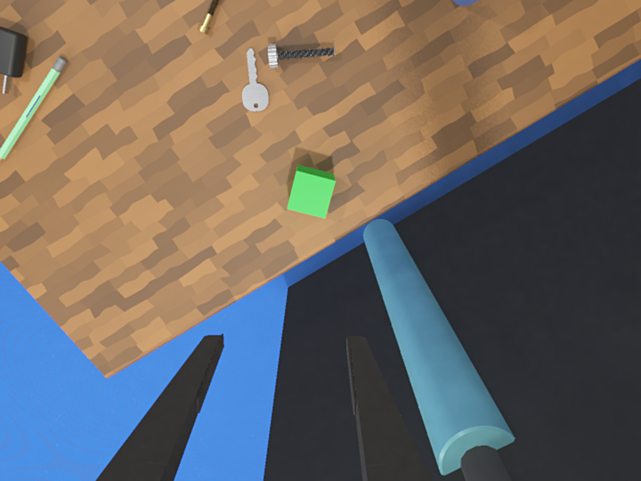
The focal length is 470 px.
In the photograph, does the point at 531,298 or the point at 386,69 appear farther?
the point at 531,298

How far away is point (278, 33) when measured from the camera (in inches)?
15.60

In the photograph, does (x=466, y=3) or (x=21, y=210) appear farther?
(x=21, y=210)

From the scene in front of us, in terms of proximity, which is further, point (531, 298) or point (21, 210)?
point (531, 298)

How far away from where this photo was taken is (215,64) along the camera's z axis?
0.403 meters

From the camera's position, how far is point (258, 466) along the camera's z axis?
153.5cm

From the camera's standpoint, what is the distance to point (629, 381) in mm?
488

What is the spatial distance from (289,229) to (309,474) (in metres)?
0.379

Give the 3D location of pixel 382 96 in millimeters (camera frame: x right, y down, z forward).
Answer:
(54, -126, 413)

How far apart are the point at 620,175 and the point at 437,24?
2.058 feet

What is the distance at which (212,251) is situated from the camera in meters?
0.455

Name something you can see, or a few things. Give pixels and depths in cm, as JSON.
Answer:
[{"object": "key", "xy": [254, 89], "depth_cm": 40.7}, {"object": "bolt", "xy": [294, 54], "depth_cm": 39.0}, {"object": "block", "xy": [312, 191], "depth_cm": 40.4}, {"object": "pencil", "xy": [32, 106], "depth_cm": 40.5}]

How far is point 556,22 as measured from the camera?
397mm

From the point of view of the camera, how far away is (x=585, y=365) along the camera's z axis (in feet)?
1.759

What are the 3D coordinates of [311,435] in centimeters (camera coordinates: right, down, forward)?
(-1.4, 29.2, 71.0)

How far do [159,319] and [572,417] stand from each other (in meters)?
0.435

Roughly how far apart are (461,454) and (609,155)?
711 millimetres

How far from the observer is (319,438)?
693mm
